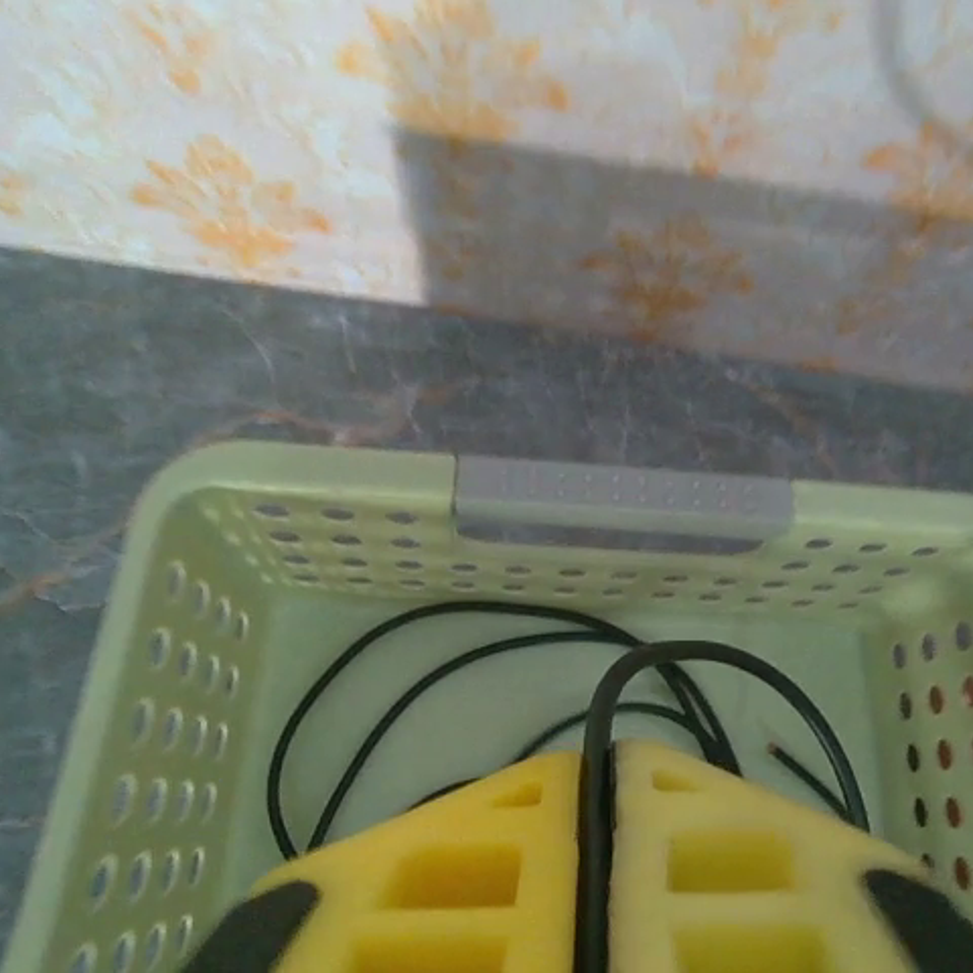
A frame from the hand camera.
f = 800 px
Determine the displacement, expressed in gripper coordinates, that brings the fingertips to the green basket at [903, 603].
right 3.4 inches, down 2.4 inches, forward 5.1 inches
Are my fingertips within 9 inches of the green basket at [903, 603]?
yes
